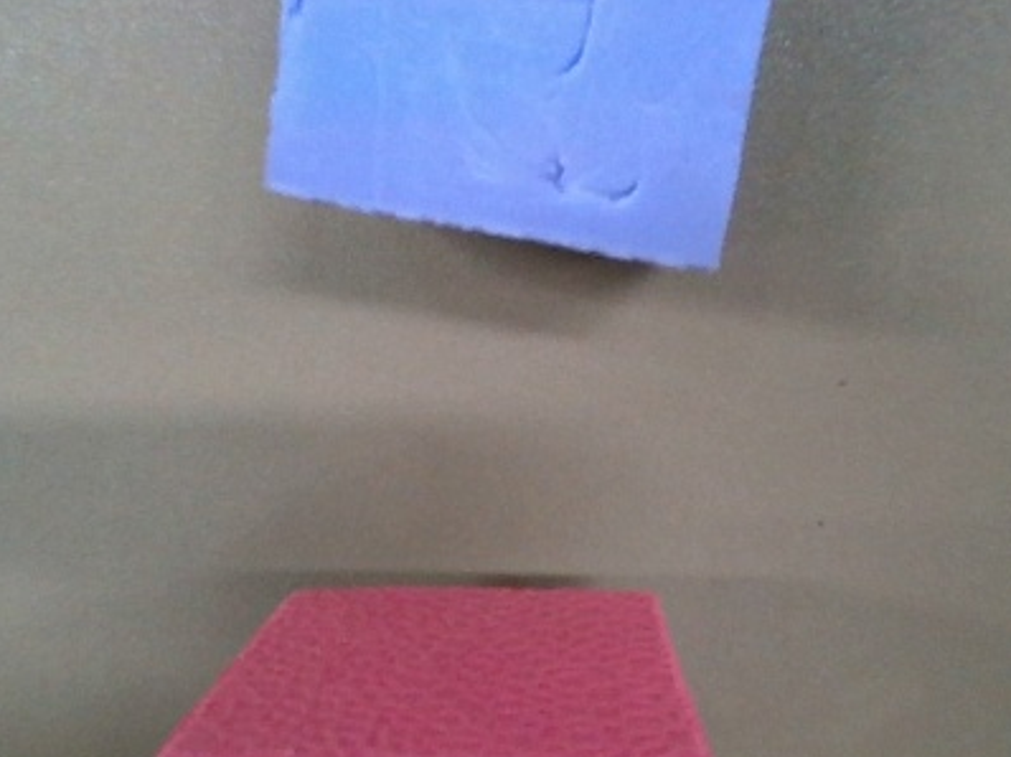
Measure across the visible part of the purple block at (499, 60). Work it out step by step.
Actual span ≈ 5.7 cm
Opposite edges: (280, 42), (754, 83)
Span in the image = √((754 − 280)² + (83 − 42)²) = 476 px
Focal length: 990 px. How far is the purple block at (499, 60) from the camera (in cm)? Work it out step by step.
Distance = focal length × actual span / span in the image = 990 × 5.7 / 476 = 11.9 cm
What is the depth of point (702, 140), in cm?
11.9
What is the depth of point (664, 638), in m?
0.126
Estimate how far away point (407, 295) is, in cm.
18.5
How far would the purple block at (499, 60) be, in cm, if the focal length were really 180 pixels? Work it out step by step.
Distance = focal length × actual span / span in the image = 180 × 5.7 / 476 = 2.2 cm
